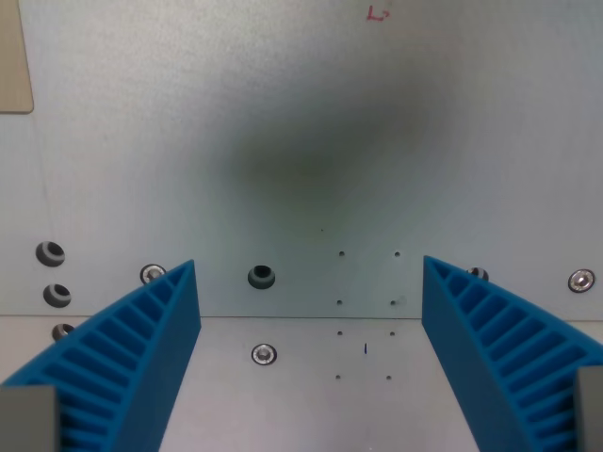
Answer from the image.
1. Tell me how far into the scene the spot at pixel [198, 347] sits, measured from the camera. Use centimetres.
39 centimetres
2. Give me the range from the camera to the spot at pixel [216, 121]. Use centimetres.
33 centimetres
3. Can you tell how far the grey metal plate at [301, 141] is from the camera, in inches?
13 inches
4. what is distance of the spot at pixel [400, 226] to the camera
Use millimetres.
362 millimetres
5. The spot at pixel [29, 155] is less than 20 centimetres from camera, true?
No
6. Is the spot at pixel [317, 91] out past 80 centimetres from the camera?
No
